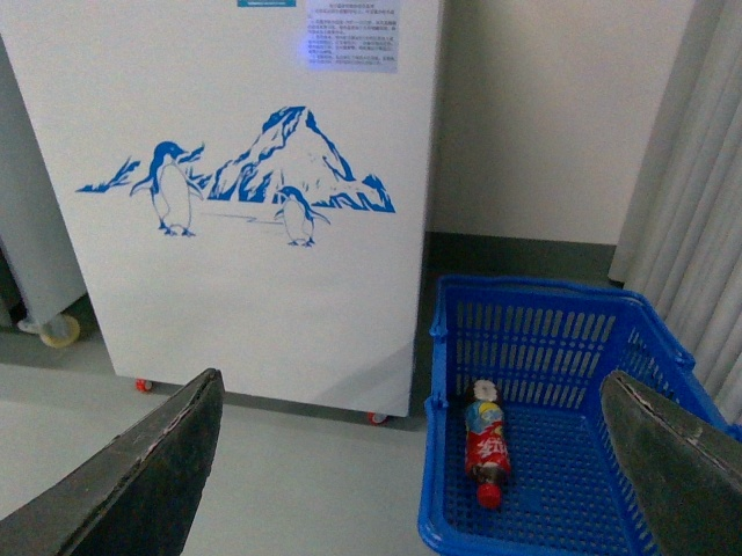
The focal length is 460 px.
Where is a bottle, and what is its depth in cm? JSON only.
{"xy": [488, 462], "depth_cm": 69.5}
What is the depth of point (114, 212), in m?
0.66
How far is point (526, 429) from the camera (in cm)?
79.6
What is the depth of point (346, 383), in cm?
77.8
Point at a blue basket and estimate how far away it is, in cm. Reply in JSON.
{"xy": [545, 338], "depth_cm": 77.5}
